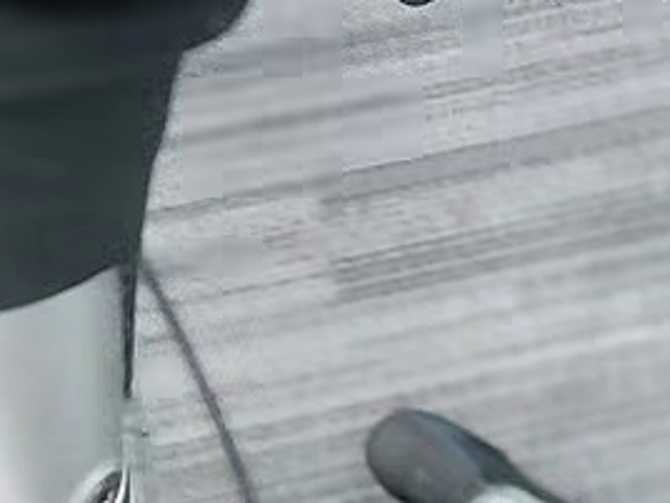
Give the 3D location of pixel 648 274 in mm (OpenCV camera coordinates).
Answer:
(230, 16, 564)

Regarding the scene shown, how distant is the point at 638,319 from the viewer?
1.849ft

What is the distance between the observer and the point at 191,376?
0.587m

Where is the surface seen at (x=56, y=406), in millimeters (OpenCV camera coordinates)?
(-26, 14, 78)

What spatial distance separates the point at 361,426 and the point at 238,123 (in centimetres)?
23.9

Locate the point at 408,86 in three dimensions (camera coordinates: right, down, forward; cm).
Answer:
(5.7, -12.5, 57.9)

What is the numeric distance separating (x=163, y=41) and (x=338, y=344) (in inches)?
20.56

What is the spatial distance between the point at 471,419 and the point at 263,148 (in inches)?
9.76

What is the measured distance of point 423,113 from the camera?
0.577m

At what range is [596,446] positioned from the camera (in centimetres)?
56.6

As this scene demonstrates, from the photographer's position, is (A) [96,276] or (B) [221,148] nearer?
(A) [96,276]

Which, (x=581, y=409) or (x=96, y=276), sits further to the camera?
(x=581, y=409)

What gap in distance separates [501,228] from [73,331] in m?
0.519

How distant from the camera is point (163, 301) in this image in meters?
0.591

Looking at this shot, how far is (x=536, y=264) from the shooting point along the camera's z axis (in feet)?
1.865

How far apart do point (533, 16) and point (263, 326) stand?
1.016 feet

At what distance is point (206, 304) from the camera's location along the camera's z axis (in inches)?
23.15

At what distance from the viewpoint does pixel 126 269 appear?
8.3cm

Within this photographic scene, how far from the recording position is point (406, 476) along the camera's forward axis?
1.836 feet
